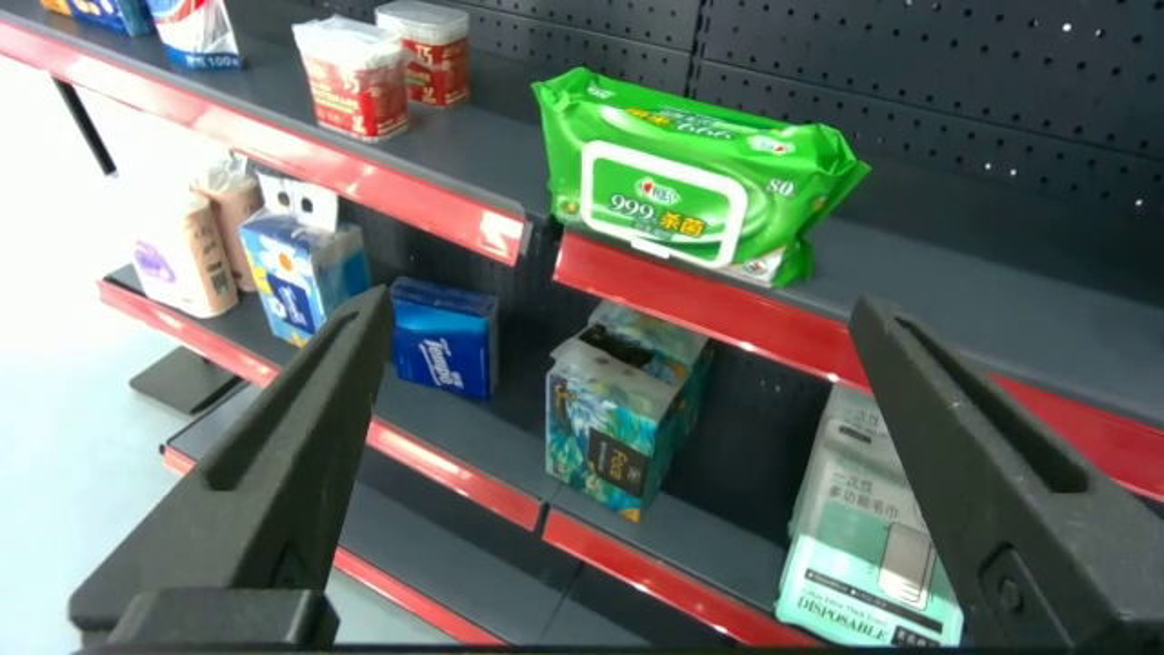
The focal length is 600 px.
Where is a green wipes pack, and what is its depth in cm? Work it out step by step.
Position in the image: (701, 173)
Edges: (545, 147), (831, 213)
Apparent size = √((831 − 545)² + (213 − 147)²) = 294 px
Physical size ≈ 19.4 cm
Distance = focal length × physical size ÷ apparent size = 600 × 19.4 ÷ 294 = 39.6 cm
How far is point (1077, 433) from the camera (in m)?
0.351
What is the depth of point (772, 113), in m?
0.628
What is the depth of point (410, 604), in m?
1.058
